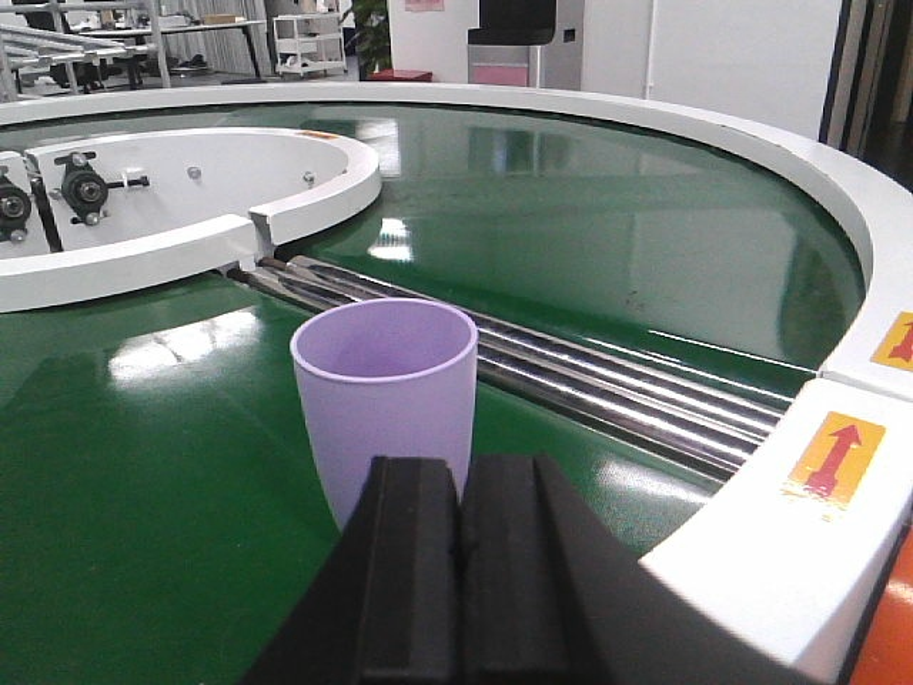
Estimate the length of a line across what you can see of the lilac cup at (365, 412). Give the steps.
Physical span ≈ 7.0 cm
Edges: (305, 426), (475, 387)
Span in the image = √((475 − 305)² + (426 − 387)²) = 174 px
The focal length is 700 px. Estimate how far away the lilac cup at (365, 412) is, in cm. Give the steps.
Distance = focal length × physical span ÷ span in the image = 700 × 7.0 ÷ 174 = 28.2 cm
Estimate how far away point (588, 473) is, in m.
0.365
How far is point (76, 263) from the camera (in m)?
0.567
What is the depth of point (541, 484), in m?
0.106
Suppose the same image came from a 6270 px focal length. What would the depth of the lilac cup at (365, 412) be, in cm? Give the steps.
Distance = focal length × physical span ÷ span in the image = 6270 × 7.0 ÷ 174 = 252.2 cm
